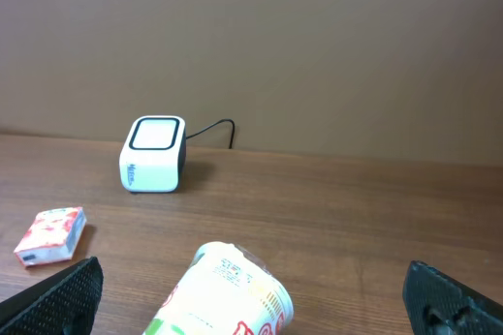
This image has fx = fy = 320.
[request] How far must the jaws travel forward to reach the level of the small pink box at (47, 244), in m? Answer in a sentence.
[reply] The remaining forward travel before the fingers are even with the small pink box at (47, 244) is 0.199 meters.
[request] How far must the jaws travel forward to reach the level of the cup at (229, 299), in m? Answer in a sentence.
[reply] The remaining forward travel before the fingers are even with the cup at (229, 299) is 0.085 meters.
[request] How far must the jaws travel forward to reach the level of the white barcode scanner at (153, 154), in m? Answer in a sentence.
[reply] The remaining forward travel before the fingers are even with the white barcode scanner at (153, 154) is 0.368 meters.
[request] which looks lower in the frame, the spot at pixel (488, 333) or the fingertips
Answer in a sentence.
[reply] In the frame, the spot at pixel (488, 333) appears lower than the fingertips.
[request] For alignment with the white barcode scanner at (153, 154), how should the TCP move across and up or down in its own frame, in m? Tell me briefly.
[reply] You'd move 0.154 meters to the left and 0.121 meters down.
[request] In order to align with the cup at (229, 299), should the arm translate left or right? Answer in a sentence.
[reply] With the gripper as reference, the cup at (229, 299) sits to the left.
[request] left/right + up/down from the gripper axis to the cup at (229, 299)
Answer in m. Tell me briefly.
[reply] It's 0.017 meters to the left and 0.107 meters down.
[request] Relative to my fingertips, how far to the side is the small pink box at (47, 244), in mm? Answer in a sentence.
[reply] The horizontal offset in the image from the tool tip to the small pink box at (47, 244) is 226 millimeters to the left.
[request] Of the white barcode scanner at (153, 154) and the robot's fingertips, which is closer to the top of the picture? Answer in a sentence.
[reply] The white barcode scanner at (153, 154) is nearer the top of the picture than the robot's fingertips.
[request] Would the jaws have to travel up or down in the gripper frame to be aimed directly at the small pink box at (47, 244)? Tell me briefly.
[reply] The gripper should go down.
